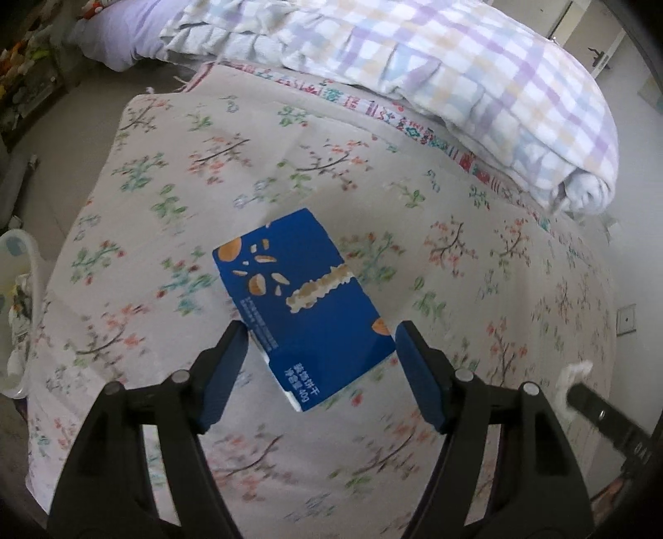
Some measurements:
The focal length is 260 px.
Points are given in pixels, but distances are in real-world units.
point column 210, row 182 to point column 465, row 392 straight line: 8 inches
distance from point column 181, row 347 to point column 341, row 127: 9 inches
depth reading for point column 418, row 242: 7 inches
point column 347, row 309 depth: 5 inches
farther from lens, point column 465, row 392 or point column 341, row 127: Point column 341, row 127
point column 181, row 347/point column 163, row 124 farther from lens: Point column 163, row 124
